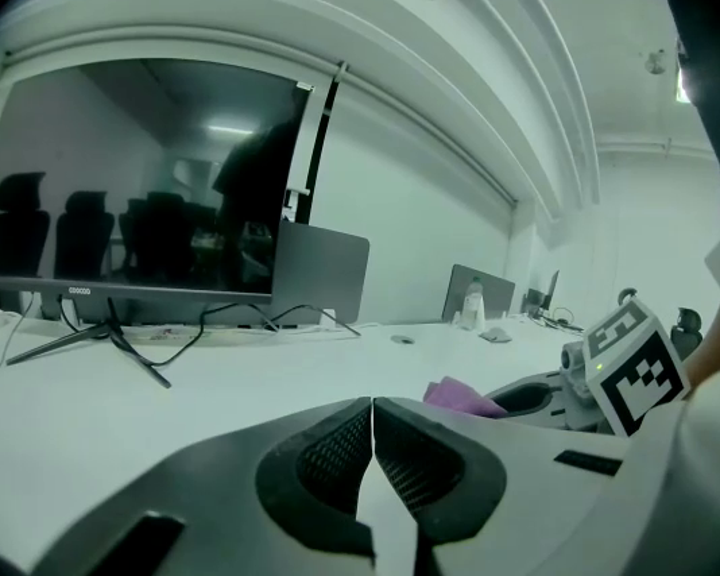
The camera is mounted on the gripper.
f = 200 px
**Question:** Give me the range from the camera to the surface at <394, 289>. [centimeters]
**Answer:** It's 96.4 cm away.

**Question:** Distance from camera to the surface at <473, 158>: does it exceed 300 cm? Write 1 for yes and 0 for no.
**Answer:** 0

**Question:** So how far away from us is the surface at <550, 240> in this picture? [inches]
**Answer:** Maybe 72.6 in.

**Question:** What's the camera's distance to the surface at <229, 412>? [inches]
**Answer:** Around 7.5 in.

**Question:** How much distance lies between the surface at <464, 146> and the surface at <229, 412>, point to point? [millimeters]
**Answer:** It's about 1537 mm.

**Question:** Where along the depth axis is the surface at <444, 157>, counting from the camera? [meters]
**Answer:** It's about 1.008 m away.

